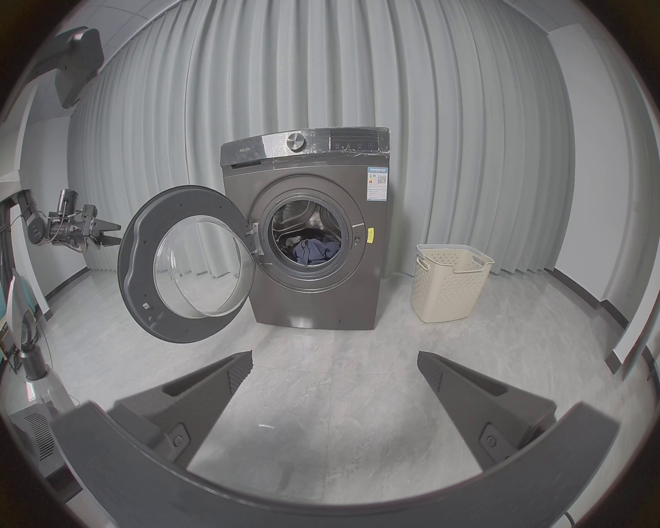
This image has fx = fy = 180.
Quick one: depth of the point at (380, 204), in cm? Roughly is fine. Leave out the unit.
57

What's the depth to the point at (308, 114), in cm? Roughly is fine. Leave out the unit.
89

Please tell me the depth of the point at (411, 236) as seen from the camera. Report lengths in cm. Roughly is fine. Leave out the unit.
118

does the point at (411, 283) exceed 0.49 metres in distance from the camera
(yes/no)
Yes.

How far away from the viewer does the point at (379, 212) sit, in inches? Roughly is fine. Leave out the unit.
23

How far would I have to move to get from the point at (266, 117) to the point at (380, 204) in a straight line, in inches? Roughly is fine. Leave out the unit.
36

